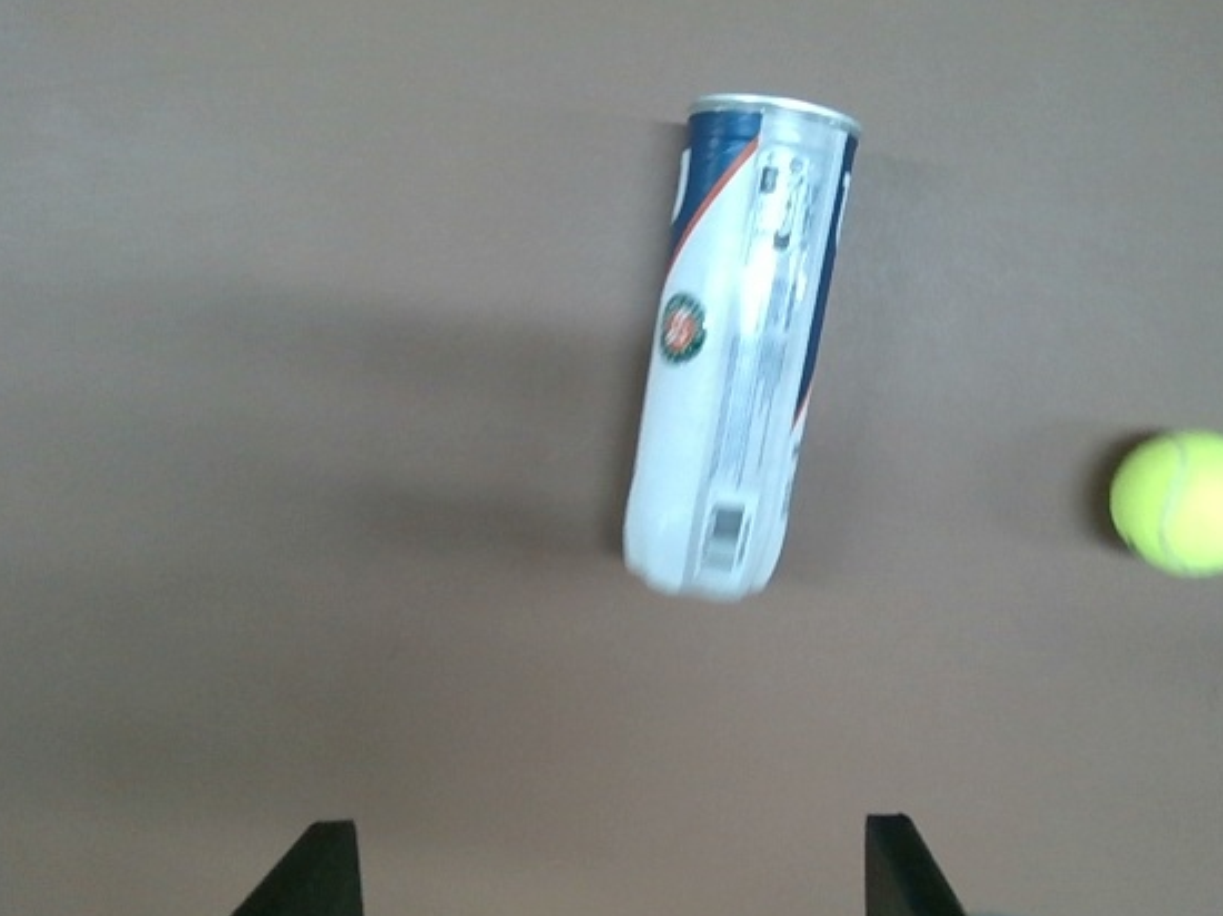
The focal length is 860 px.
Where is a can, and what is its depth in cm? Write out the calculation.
Pixel: (766, 163)
Opposite edges: (689, 592), (779, 97)
Apparent span = √((779 - 689)² + (592 - 97)²) = 503 px
Real span ≈ 20.8 cm
Distance = focal length × real span / apparent span = 860 × 20.8 / 503 = 35.6 cm
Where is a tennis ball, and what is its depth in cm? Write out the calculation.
Pixel: (1190, 492)
Opposite edges: (1192, 432), (1192, 576)
Apparent span = 576 - 432 = 144 px
Real span ≈ 6.8 cm
Distance = focal length × real span / apparent span = 860 × 6.8 / 144 = 40.6 cm
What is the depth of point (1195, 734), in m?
0.470
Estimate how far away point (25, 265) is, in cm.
42.5
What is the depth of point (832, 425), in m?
0.435
